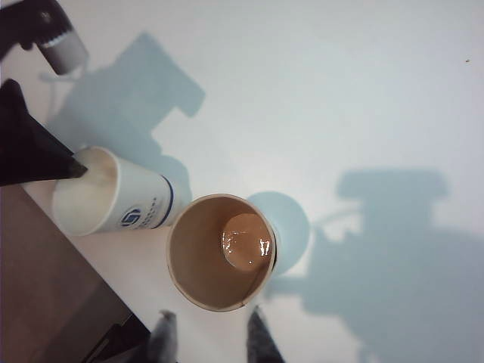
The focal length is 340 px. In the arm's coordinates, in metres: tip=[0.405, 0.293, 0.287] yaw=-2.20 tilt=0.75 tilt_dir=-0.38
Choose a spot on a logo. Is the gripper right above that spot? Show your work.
Logo: pixel (131, 217)
Spot straight below the gripper: (294, 263)
Offset right in the image ≈ -0.123 m
Offset up in the image ≈ 0.037 m
Image right, in the arm's axes = (cos(yaw), sin(yaw)) = (cos(-2.20), sin(-2.20)) = (-0.589, -0.808)
Image up, in the arm's axes = (-sin(yaw), cos(yaw)) = (0.808, -0.589)
Move = offset right * image right + offset up * image up = -0.123 * (-0.589, -0.808) + 0.037 * (0.808, -0.589) = (0.102, 0.078) m
Target = tip + move = (0.405, 0.293) + (0.102, 0.078) = (0.507, 0.371) m
Distance to move = sqrt(0.102^2 + 0.078^2) = 0.128 m
Lined up (within 0.02 m)? 0.128 >= 0.02, so no
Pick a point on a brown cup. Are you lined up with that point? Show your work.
Brown cup: pixel (217, 286)
Spot straight below the gripper: (294, 263)
Offset right in the image ≈ -0.050 m
Offset up in the image ≈ -0.014 m
Image right, in the arm's axes = (cos(yaw), sin(yaw)) = (cos(-2.20), sin(-2.20)) = (-0.589, -0.808)
Image up, in the arm's axes = (-sin(yaw), cos(yaw)) = (0.808, -0.589)
Move = offset right * image right + offset up * image up = -0.050 * (-0.589, -0.808) + (-0.014) * (0.808, -0.589) = (0.018, 0.049) m
Target = tip + move = (0.405, 0.293) + (0.018, 0.049) = (0.423, 0.342) m
Distance to move = sqrt(0.018^2 + 0.049^2) = 0.052 m
Lined up (within 0.02 m)? 0.052 >= 0.02, so no
